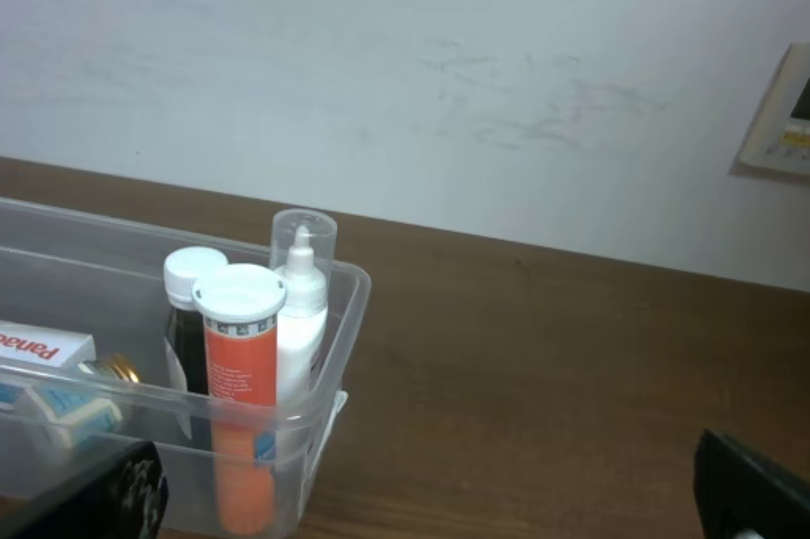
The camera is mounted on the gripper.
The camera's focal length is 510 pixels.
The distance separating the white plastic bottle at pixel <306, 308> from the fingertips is 164 mm.
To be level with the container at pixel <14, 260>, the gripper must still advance 226 mm.
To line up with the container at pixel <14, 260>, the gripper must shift left.
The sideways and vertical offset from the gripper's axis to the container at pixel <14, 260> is 252 mm to the left and 51 mm down.
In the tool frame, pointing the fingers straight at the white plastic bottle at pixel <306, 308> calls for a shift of 51 mm to the left and 44 mm down.
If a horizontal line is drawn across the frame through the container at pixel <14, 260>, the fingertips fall below it.
